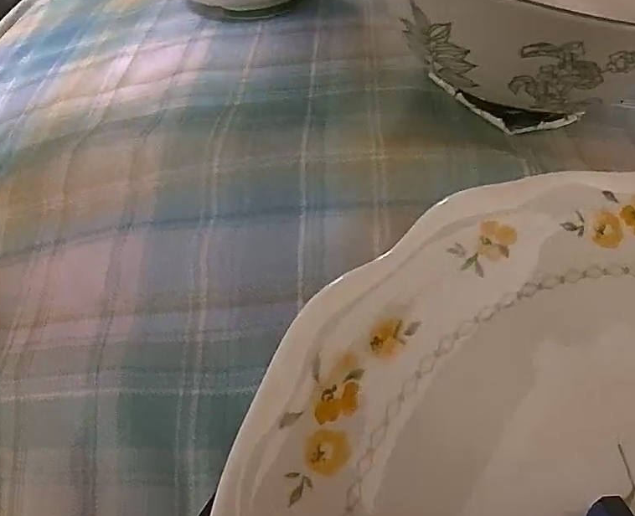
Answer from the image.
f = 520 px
Prompt: What's the z-distance of the spot at pixel (63, 42) from the camera?
Response: 10.7 inches

Prompt: which is deeper the spot at pixel (573, 35) or the plaid tablecloth near (91, 212)
Response: The plaid tablecloth near (91, 212)

Prompt: In this picture, how far from the camera is the spot at pixel (455, 475)?
Response: 4.0 inches

